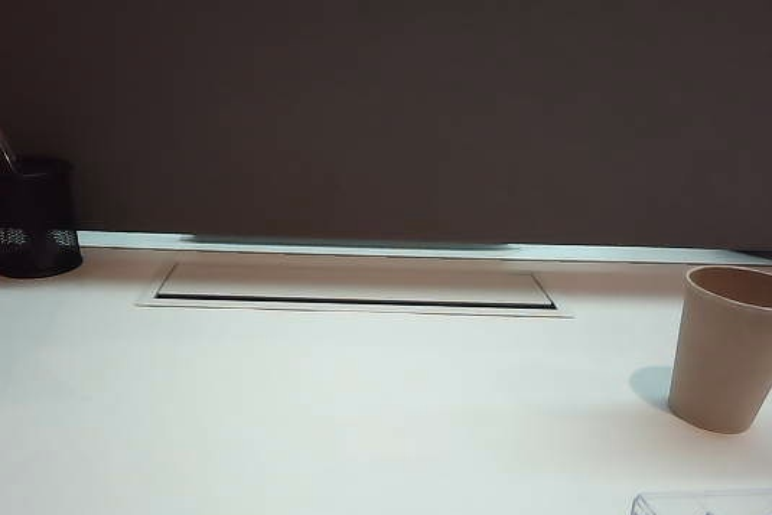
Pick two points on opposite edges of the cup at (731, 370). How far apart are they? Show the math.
Actual size ≈ 11.0 cm
Endpoints: (724, 433), (745, 269)
Size in pixels = sqrt((745 - 724)^2 + (433 - 269)^2) = 165 px
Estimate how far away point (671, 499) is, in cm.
36.3
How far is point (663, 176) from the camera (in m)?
0.670
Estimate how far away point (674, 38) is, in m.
0.608
